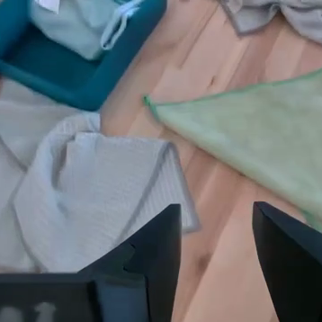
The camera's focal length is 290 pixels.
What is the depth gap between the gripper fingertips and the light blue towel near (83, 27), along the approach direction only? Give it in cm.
Approx. 38.8 cm.
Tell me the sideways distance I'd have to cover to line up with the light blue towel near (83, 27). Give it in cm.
That's 17.2 cm left.
